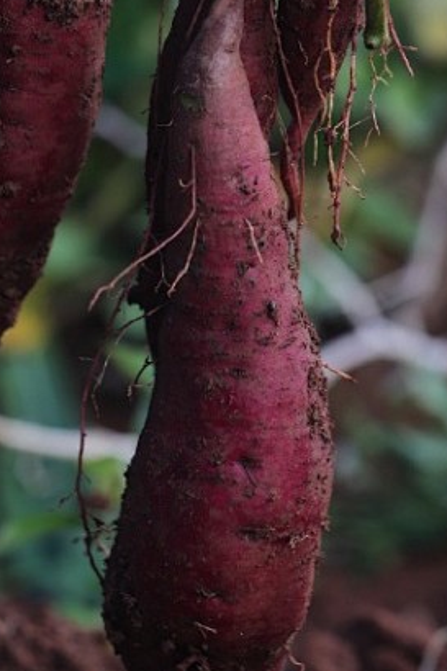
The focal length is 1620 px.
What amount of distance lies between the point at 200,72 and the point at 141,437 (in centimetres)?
32

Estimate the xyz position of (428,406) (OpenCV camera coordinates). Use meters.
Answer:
(0.41, 0.14, 3.26)

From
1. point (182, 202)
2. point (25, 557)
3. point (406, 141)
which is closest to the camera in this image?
point (182, 202)

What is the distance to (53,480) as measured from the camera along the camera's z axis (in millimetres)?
3444

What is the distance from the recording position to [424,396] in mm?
3228

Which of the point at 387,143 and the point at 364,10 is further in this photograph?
the point at 387,143

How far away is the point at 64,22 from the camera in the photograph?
4.74 feet

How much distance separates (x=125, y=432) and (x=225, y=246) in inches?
98.7

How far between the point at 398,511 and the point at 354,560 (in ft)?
0.43

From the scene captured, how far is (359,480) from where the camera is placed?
339 cm

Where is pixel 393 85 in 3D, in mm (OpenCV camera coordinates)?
(413, -604, 3903)

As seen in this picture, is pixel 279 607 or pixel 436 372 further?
pixel 436 372

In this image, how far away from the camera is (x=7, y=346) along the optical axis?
364 centimetres

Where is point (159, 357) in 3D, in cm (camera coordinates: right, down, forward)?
(-5, 2, 139)

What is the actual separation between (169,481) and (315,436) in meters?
0.13

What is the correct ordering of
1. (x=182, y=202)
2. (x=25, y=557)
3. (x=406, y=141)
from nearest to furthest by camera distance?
(x=182, y=202), (x=25, y=557), (x=406, y=141)

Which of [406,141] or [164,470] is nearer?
[164,470]

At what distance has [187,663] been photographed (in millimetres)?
1419

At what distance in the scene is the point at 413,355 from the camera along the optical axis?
11.3 feet

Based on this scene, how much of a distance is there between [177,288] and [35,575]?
1857mm

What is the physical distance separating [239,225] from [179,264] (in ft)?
0.20

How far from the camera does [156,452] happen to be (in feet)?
4.51

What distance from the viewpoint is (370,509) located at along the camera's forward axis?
3318 mm
